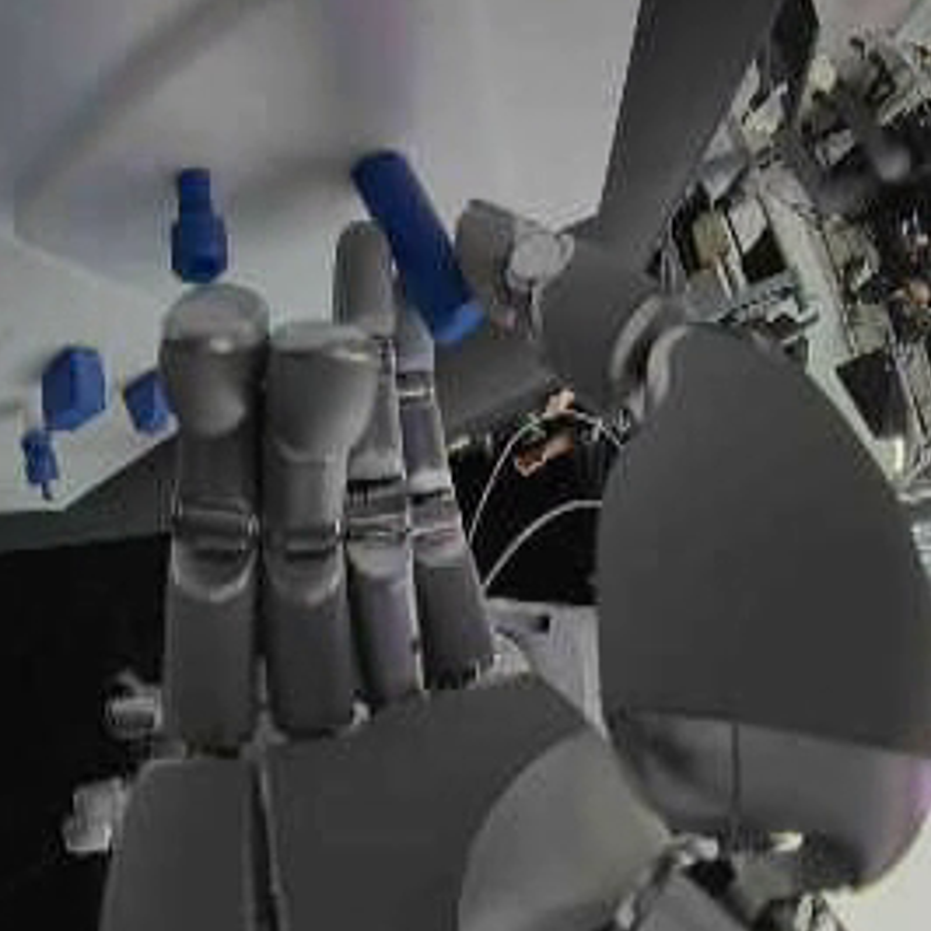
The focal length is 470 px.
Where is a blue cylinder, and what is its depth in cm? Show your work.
Position in the image: (428, 267)
Edge pixels: (376, 156), (460, 336)
Apparent size = sqrt((460 - 376)^2 + (336 - 156)^2) = 199 px
Actual size ≈ 4.7 cm
Distance from the camera = focal length * actual size / apparent size = 470 * 4.7 / 199 = 11.1 cm
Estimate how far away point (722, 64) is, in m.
0.152
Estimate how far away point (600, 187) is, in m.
0.206
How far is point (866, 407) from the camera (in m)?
2.734
